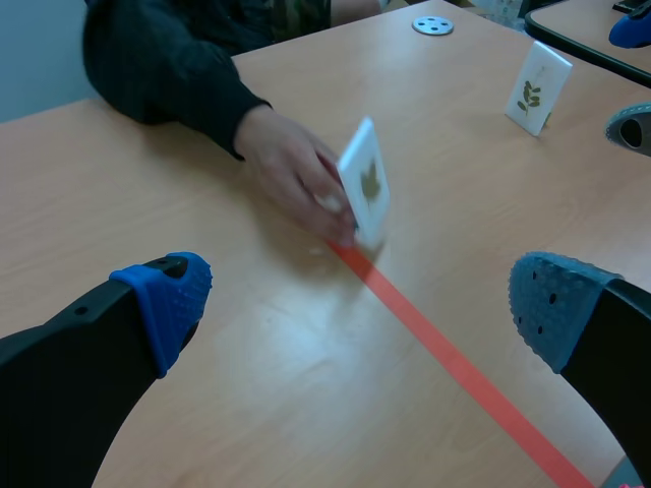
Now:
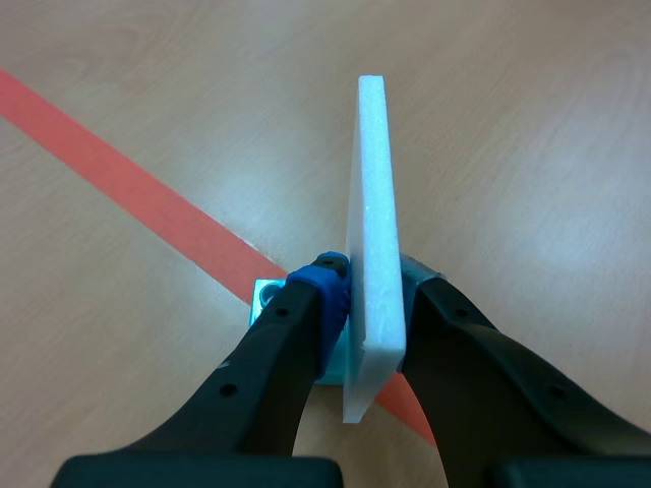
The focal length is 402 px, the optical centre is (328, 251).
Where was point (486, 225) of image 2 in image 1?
[458, 257]
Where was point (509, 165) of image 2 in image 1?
[478, 237]
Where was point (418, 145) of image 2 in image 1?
[438, 220]
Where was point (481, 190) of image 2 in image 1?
[461, 244]
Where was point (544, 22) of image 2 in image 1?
[521, 178]
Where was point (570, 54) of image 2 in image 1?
[529, 195]
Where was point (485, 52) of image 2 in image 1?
[485, 186]
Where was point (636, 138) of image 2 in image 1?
[546, 239]
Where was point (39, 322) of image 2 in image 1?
[274, 249]
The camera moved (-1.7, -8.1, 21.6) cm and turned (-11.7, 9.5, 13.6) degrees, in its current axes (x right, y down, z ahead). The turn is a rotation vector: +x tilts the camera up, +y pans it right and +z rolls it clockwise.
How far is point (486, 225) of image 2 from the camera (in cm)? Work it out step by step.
In image 1: (458, 257)
Lens distortion: small
Corrected for the turn = (458, 257) rotated by (11.7, -9.5, -13.6) degrees = (378, 153)
Shift in x = 378 - 486 = -108 px
Pixels from centre = 378 - 328 = 50 px
Depth = (focal length × move right - pixels from centre × move ahead) / shift = (402 × (-1.7) - 50 × 21.6) / (-108) = (-683.4 - 1080) / (-108) = -1763.4 / (-108) = 16.3 cm
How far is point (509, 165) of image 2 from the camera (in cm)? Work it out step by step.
In image 1: (478, 237)
Lens distortion: small
Corrected for the turn = (478, 237) rotated by (11.7, -9.5, -13.6) degrees = (393, 129)
Shift in x = 393 - 509 = -116 px
Pixels from centre = 393 - 328 = 65 px
Depth = (focal length × move right - pixels from centre × move ahead) / shift = (402 × (-1.7) - 65 × 21.6) / (-116) = (-683.4 - 1404) / (-116) = -2087.4 / (-116) = 18.0 cm
